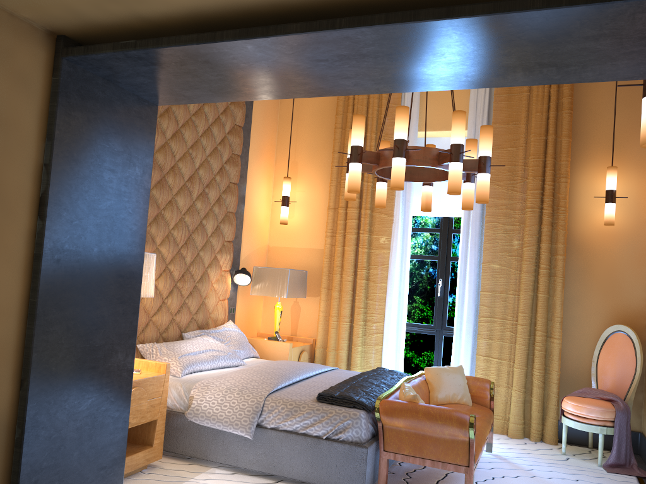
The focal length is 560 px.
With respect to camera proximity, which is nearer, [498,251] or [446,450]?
[446,450]

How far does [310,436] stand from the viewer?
3563 mm

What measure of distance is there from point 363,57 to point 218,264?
147 inches

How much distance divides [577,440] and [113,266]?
458 cm

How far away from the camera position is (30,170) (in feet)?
6.86

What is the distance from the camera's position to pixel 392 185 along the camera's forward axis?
354cm

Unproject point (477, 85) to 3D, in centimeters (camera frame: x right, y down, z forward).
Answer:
(58, -63, 210)

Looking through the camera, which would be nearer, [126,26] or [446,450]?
[126,26]

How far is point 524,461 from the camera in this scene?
449 centimetres

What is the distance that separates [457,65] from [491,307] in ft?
12.7

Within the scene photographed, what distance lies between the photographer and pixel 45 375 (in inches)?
84.8

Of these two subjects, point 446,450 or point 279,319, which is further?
point 279,319

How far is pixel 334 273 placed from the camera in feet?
19.6

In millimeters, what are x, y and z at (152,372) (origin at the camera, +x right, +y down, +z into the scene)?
(-1140, 799, 3750)

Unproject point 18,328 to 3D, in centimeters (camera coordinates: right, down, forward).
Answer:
(-113, 28, 208)

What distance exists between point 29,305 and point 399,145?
2314mm

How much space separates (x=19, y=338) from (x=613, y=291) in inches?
194

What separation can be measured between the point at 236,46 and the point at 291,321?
468cm

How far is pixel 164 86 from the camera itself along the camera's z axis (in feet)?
7.86

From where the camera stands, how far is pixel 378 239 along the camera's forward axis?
19.3 feet

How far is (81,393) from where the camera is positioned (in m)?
2.33

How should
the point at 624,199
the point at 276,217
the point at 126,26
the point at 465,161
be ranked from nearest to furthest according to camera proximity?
the point at 126,26 < the point at 465,161 < the point at 624,199 < the point at 276,217

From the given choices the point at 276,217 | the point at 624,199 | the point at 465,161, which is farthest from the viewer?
the point at 276,217
